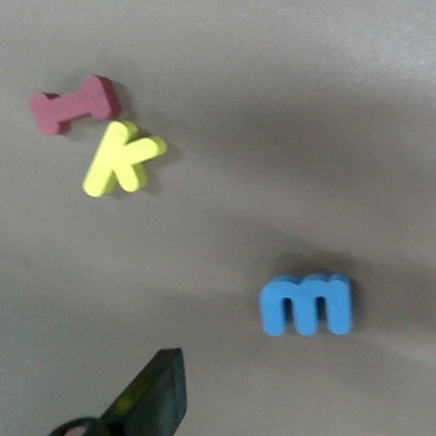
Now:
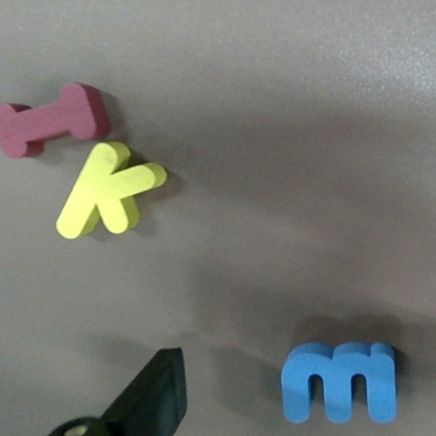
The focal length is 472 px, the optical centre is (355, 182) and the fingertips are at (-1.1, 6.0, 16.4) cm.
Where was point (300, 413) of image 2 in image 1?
[276, 328]
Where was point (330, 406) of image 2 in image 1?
[299, 321]
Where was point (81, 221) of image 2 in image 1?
[102, 183]
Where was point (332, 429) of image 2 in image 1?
[301, 339]
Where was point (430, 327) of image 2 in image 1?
[381, 263]
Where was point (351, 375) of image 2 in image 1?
[314, 298]
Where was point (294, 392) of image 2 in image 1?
[271, 311]
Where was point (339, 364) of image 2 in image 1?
[305, 289]
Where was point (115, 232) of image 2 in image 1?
[129, 191]
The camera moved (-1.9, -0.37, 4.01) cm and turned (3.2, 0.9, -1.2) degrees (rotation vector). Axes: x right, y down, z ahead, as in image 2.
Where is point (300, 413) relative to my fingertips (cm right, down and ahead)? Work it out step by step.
Same point in image 1: (276, 328)
Lens distortion: small
Corrected for the turn = (276, 328) rotated by (-3.2, -0.9, 1.2) degrees = (263, 356)
Shift in y = 356 - 413 = -57 px
Pixels from centre = 356 - 182 = 174 px
Depth = (focal length · move down - pixels from centre · move ahead) / shift = (472 · (-0.37) - 174 · 4.01) / (-57) = (-174.64 - 697.74) / (-57) = -872.38 / (-57) = 15.3 cm
Right of the camera = (x - centre x) · depth / focal length = (300 - 355) · 15.3 / 472 = -1.8 cm
Down from the camera = (y - centre y) · depth / focal length = (413 - 182) · 15.3 / 472 = 7.5 cm
Offset = (right, down, depth) - fingertips = (-1.8, 7.5, 15.3) - (-1.1, 6.0, 16.4) = (-0.7, 1.5, -1.1) cm
Is that point where the fingertips would close? maybe
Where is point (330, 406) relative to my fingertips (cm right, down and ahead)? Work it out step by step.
Same point in image 1: (299, 321)
Lens distortion: small
Corrected for the turn = (299, 321) rotated by (-3.2, -0.9, 1.2) degrees = (287, 349)
Shift in y = 349 - 406 = -57 px
Pixels from centre = 349 - 182 = 167 px
Depth = (focal length · move down - pixels from centre · move ahead) / shift = (472 · (-0.37) - 167 · 4.01) / (-57) = (-174.64 - 669.67) / (-57) = -844.31 / (-57) = 14.8 cm
Right of the camera = (x - centre x) · depth / focal length = (330 - 355) · 14.8 / 472 = -0.8 cm
Down from the camera = (y - centre y) · depth / focal length = (406 - 182) · 14.8 / 472 = 7.0 cm
Offset = (right, down, depth) - fingertips = (-0.8, 7.0, 14.8) - (-1.1, 6.0, 16.4) = (0.3, 1.0, -1.6) cm
Is that point where the fingertips would close? yes
